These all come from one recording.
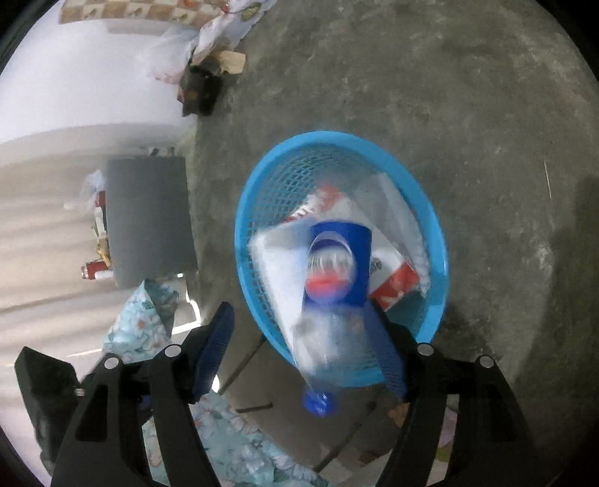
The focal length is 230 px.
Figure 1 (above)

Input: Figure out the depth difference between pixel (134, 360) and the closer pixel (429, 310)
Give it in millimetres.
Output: 198mm
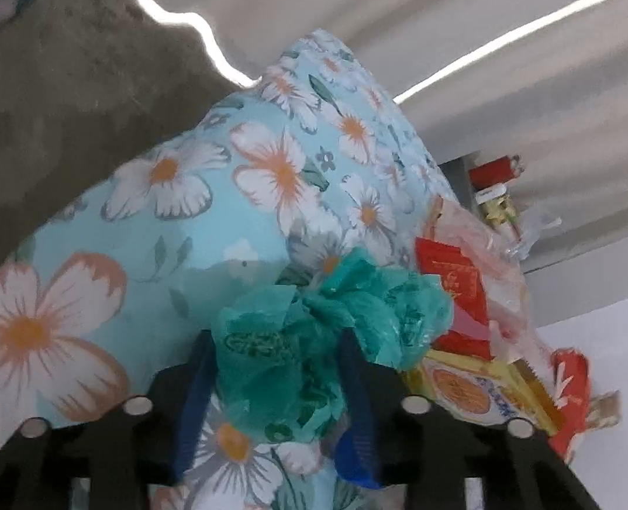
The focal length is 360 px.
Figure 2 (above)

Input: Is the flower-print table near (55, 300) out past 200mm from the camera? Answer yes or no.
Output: No
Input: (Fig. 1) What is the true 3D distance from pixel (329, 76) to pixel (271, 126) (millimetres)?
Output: 201mm
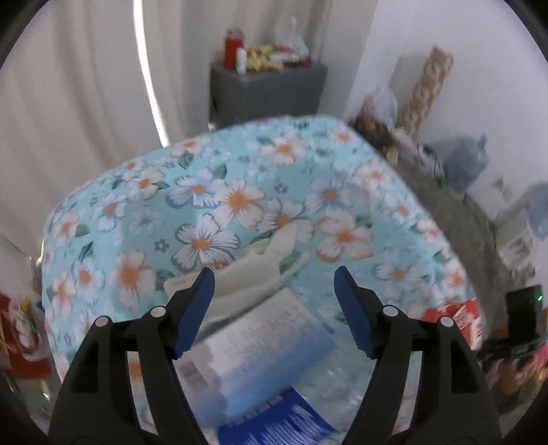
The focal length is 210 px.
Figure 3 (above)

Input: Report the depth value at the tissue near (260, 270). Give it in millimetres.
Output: 215mm
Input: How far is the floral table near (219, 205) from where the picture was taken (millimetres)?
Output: 255mm
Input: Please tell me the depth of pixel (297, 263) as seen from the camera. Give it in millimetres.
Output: 228mm
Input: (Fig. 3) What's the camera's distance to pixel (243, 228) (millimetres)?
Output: 243mm
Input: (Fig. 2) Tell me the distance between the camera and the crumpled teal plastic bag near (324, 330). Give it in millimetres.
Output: 123mm
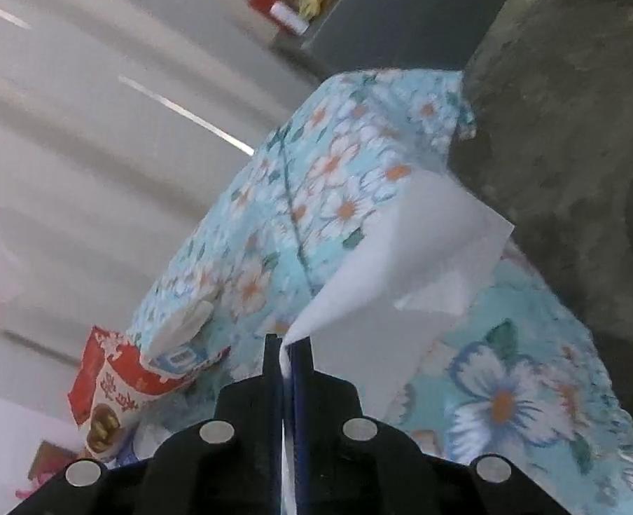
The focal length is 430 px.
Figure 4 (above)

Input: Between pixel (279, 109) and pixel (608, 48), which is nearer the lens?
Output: Pixel (608, 48)
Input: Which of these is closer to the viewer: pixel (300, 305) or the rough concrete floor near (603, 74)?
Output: Pixel (300, 305)
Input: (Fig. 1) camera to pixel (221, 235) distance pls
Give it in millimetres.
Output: 770mm
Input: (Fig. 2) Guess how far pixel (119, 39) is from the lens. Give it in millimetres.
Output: 723mm
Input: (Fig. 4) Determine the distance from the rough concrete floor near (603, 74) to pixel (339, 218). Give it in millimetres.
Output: 753mm
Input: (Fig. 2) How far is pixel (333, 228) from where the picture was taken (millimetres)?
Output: 194mm
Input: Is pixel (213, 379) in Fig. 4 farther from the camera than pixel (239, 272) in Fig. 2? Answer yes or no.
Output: Yes
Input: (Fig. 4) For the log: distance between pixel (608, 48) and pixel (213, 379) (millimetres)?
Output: 978mm
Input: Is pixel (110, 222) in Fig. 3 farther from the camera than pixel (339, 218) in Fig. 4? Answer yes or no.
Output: No
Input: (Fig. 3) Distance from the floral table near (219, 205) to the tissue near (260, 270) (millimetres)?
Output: 97mm
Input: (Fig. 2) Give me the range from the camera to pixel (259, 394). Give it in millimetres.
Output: 112mm
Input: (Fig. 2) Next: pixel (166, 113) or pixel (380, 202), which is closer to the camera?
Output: Pixel (380, 202)
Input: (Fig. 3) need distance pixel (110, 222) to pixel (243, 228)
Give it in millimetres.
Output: 193mm
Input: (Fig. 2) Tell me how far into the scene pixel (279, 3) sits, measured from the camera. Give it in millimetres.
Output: 798mm
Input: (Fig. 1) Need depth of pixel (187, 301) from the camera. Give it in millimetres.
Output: 1160mm
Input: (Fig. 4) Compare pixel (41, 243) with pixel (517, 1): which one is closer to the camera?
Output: Pixel (517, 1)
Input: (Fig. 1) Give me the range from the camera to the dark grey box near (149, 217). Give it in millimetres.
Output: 837mm
